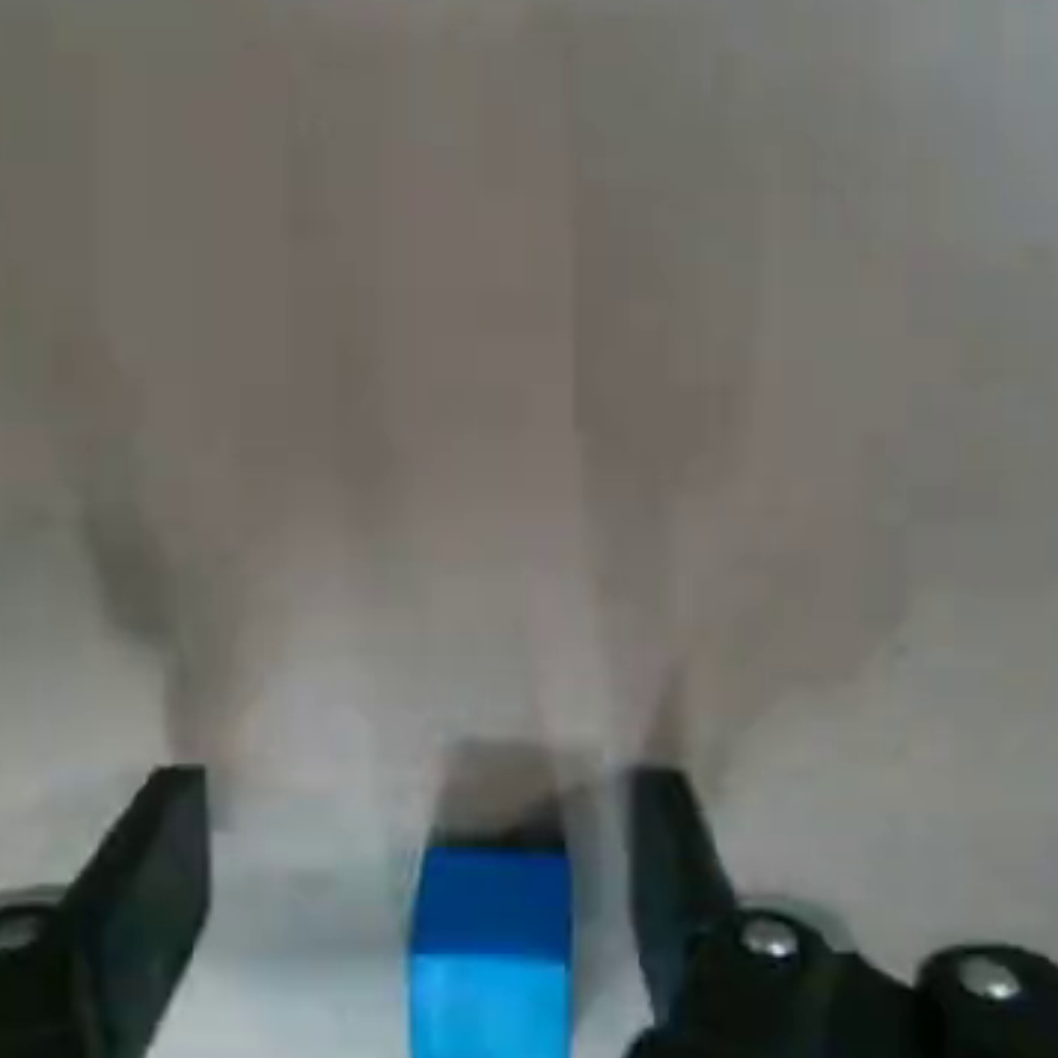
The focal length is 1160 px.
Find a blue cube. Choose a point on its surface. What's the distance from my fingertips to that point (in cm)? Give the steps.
Where the fingertips would meet: at (422, 821), depth ≈ 15.6 cm
Blue cube: at (491, 982), depth ≈ 13.7 cm
Forward = object depth - fingertip depth = 13.7 - 15.6 = -1.9 cm
Right of the fingertips ≈ 0.9 cm
Down from the fingertips ≈ 1.3 cm
Distance = √(forward² + right² + down²) = √((-1.9)² + 0.9² + 1.3²) = 2.5 cm
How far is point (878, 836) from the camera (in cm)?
15.2
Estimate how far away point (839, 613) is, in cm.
14.2
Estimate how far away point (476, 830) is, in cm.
15.6
